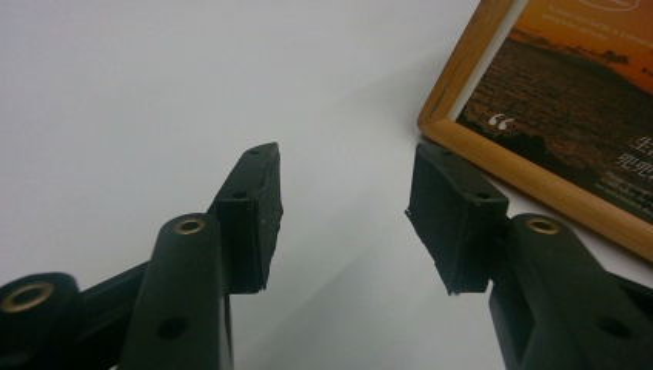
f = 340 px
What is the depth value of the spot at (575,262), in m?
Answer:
Roughly 0.063m
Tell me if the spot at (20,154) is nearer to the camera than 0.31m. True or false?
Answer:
True
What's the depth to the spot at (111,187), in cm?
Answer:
Roughly 16.0cm
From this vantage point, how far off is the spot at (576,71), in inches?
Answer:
Roughly 6.2in
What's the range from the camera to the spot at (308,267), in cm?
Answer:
Roughly 14.4cm
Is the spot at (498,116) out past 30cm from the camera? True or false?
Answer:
False
